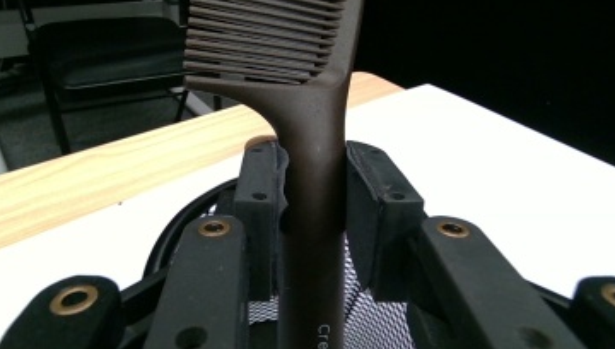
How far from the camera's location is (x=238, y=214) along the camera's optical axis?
0.078m

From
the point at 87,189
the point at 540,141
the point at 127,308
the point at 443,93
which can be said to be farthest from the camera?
the point at 443,93

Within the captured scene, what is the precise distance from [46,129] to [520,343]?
1.578 meters

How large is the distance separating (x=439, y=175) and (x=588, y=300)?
27.1cm

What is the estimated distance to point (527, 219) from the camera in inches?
11.70

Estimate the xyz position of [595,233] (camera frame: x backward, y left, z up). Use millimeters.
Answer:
(-298, -222, -46)

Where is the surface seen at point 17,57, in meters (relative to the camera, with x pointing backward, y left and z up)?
(-1.453, 1.207, 0.488)

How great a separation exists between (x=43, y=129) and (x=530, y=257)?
1.519 meters

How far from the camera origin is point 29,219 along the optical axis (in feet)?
0.757

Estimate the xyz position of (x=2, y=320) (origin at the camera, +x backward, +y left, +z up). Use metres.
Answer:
(-0.163, 0.143, -0.068)

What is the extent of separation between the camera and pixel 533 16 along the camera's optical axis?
3.035 ft

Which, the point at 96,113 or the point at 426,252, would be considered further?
the point at 96,113

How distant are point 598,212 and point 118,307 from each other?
0.379 m

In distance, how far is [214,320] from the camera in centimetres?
5.2

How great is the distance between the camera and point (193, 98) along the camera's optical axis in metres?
1.529

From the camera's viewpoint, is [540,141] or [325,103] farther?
[540,141]

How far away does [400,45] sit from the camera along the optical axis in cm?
128.6

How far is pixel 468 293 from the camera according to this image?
0.059 meters

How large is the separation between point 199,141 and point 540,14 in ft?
3.103

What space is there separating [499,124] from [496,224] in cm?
18.8

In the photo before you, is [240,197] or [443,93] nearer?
[240,197]

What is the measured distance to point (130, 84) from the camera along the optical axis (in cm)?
85.3

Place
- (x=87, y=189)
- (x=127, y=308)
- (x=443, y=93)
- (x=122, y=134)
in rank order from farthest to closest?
(x=122, y=134) → (x=443, y=93) → (x=87, y=189) → (x=127, y=308)
